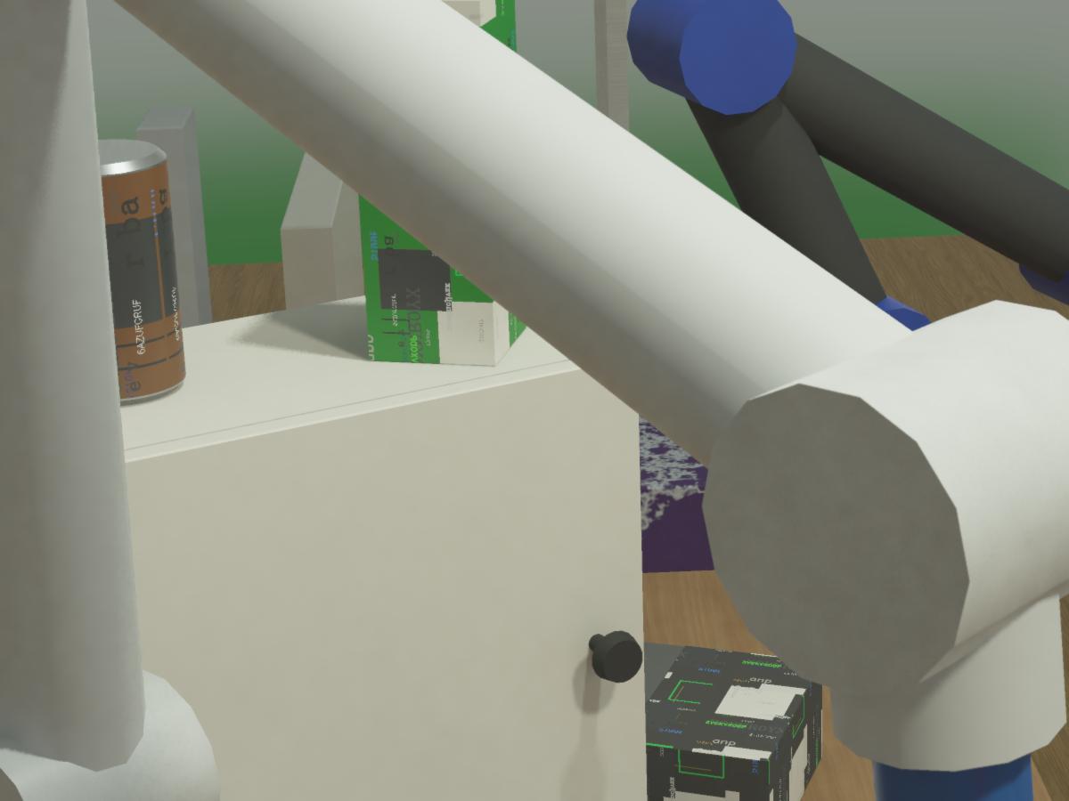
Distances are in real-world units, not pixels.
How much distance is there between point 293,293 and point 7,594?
297.0cm

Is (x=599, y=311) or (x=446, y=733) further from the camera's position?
(x=446, y=733)

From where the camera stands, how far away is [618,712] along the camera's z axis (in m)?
1.25

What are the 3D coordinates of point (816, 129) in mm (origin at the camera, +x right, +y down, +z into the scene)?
(184, -177, 1505)

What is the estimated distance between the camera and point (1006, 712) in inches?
24.91

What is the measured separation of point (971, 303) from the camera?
538.1 centimetres

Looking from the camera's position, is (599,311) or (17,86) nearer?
(599,311)

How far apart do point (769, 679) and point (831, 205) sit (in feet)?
1.09

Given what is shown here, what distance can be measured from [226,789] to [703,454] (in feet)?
1.79

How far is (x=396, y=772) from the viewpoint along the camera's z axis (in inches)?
46.86

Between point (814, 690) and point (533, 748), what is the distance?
23.3 cm

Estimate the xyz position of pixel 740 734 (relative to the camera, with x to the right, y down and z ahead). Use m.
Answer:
(0.117, 0.191, 1.316)

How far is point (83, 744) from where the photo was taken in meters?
1.00

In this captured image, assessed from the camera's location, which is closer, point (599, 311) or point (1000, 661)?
point (1000, 661)

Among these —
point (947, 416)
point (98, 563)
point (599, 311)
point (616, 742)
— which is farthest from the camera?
point (616, 742)

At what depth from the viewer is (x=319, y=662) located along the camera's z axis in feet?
3.77

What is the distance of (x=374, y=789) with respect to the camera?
46.71 inches

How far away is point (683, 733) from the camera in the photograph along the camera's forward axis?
1.32 meters

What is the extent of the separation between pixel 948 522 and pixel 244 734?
62.2 cm

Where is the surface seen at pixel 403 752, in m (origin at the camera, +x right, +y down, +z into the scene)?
(-0.068, 0.181, 1.189)

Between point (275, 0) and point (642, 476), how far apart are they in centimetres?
253.9

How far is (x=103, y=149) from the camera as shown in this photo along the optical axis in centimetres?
113.6

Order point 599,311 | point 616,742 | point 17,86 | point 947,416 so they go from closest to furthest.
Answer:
point 947,416 < point 599,311 < point 17,86 < point 616,742
